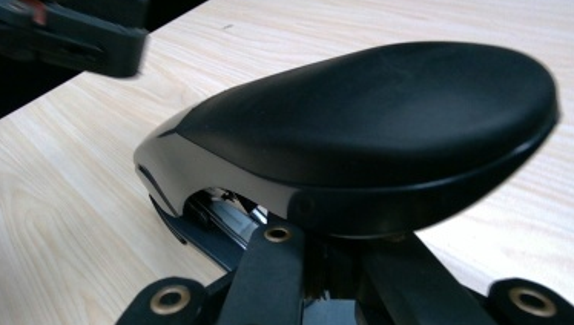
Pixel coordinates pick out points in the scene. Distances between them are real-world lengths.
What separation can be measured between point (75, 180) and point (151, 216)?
99 millimetres

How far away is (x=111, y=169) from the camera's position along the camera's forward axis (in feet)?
0.959

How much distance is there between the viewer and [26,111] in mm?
389

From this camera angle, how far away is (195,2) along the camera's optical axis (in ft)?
2.061

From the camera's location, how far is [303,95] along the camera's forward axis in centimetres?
7.3

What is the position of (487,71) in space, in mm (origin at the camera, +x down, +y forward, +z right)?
(-17, 62, 37)

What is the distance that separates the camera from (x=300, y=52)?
373 mm

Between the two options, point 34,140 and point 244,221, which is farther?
point 34,140

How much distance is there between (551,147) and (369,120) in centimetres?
23.8

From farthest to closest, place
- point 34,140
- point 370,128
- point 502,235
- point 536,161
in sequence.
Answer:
1. point 34,140
2. point 536,161
3. point 502,235
4. point 370,128

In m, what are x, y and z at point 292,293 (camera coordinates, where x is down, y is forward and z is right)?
(0.023, 0.058, 0.001)

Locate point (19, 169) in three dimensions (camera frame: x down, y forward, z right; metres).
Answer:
(0.007, 0.315, -0.258)

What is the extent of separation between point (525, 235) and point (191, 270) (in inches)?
7.95

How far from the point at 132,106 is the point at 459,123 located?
14.28 inches

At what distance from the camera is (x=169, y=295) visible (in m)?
0.061

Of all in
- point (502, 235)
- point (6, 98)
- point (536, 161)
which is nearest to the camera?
point (502, 235)

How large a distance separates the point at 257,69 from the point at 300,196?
315 mm

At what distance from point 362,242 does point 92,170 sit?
0.292 metres

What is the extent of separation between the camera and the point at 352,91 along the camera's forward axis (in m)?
0.068

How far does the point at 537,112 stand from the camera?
0.054 meters

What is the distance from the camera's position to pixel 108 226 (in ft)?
0.815

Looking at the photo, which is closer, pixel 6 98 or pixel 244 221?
pixel 244 221

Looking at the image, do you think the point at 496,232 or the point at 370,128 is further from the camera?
the point at 496,232
